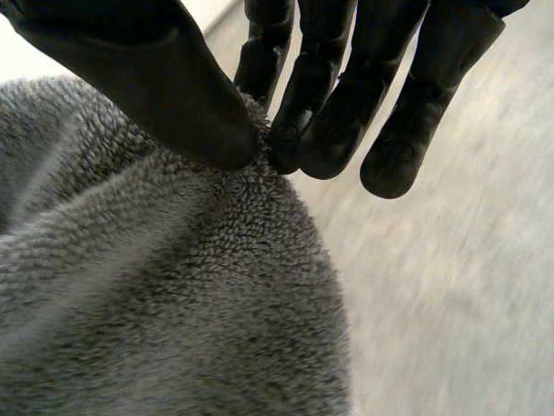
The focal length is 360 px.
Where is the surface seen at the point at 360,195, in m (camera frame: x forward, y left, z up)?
(0.703, -0.163, 0.024)

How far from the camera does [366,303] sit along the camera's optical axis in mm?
620

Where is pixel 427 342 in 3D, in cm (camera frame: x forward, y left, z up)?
(57.5, -24.1, -21.7)

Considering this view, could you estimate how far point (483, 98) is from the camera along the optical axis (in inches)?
28.77

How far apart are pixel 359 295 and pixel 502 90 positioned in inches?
20.52

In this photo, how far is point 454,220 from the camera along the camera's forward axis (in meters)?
0.646

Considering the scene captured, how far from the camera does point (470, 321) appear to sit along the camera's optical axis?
57.4 cm

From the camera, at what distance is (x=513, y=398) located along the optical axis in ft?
1.713

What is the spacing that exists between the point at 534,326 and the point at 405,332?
7.56 inches

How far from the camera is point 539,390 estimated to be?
0.519 metres

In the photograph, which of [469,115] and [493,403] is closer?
[493,403]

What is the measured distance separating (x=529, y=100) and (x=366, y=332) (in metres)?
0.565

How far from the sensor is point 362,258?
65.4cm

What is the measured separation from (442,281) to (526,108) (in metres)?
0.398

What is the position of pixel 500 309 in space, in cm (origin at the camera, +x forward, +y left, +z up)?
(57.2, -35.9, -16.2)

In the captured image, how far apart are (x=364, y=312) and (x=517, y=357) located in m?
0.231

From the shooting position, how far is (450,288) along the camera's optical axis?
1.971ft

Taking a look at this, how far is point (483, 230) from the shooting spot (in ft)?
2.058

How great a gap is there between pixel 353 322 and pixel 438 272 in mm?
169
